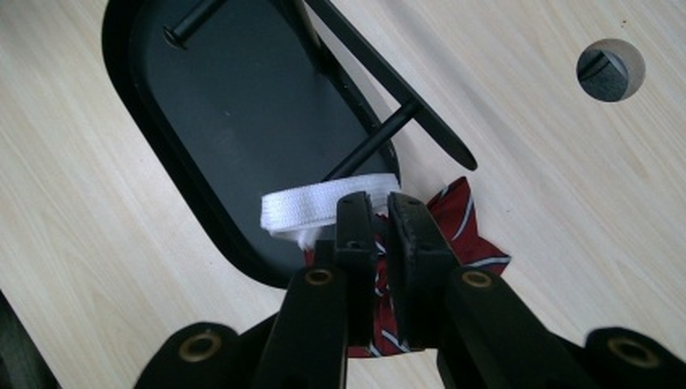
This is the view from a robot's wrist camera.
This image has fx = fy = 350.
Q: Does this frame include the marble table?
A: no
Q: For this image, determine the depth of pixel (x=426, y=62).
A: The camera is 283 mm from pixel (x=426, y=62).
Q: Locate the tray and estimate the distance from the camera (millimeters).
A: (x=209, y=104), 296 mm
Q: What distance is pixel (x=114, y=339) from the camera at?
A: Roughly 298 mm.
